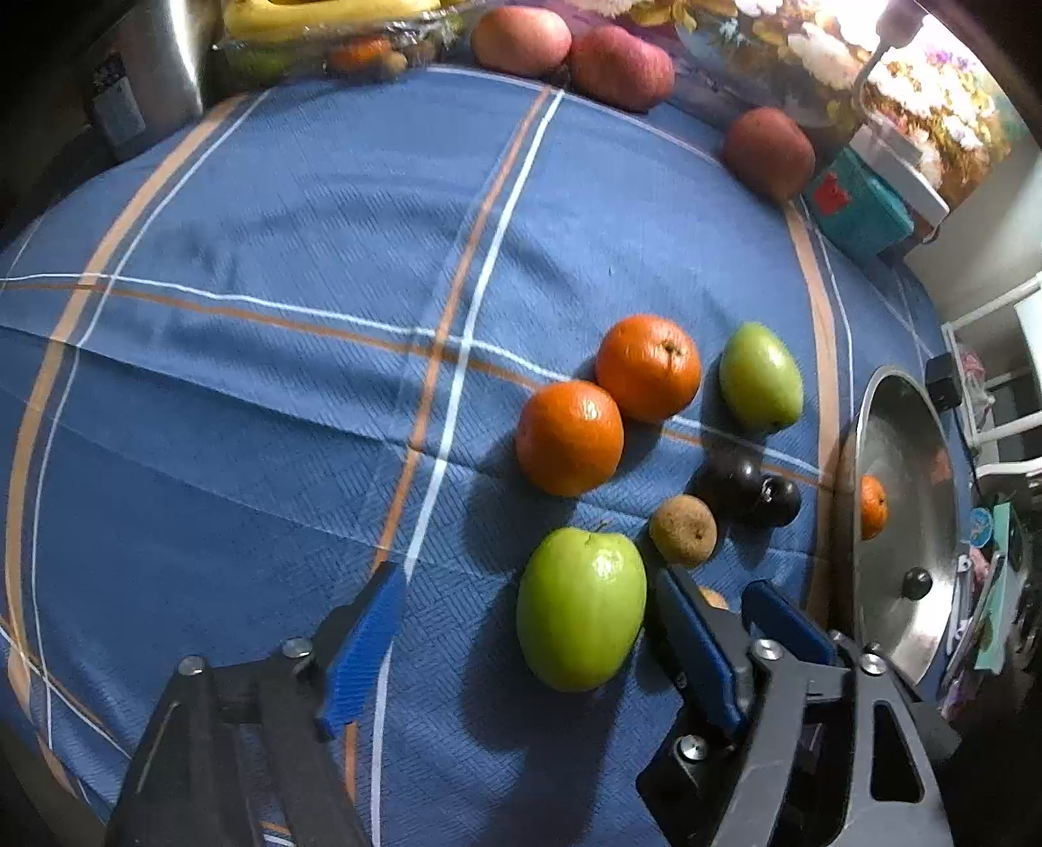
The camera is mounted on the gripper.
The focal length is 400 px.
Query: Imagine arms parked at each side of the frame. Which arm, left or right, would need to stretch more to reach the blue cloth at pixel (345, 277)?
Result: Right.
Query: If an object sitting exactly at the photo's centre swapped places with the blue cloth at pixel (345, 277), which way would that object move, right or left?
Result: Left.
